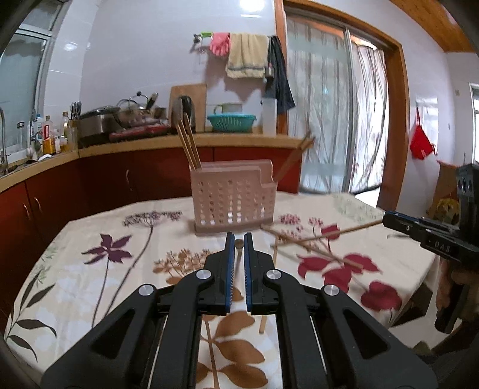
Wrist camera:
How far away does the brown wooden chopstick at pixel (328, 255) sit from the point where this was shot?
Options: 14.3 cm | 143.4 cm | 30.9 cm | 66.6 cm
30.9 cm
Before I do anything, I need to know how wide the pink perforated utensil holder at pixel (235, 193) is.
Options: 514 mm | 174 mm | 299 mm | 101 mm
174 mm
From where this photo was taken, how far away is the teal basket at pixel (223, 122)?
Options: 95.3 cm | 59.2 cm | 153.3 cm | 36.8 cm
95.3 cm
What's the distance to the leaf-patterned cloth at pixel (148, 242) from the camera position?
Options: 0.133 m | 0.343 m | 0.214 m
0.343 m
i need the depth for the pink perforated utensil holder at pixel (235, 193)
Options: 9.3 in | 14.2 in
14.2 in
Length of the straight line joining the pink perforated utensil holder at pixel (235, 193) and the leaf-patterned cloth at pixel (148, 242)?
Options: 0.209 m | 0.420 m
0.209 m
